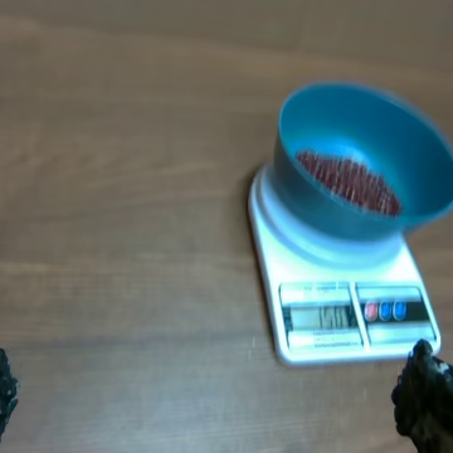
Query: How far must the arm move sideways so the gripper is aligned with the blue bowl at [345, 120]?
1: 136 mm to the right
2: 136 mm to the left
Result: 1
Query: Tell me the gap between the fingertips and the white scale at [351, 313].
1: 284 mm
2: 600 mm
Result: 1
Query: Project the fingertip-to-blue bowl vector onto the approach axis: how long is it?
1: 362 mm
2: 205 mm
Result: 1
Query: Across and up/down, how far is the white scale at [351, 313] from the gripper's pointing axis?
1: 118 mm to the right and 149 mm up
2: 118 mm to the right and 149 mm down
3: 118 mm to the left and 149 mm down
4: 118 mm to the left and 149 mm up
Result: 2
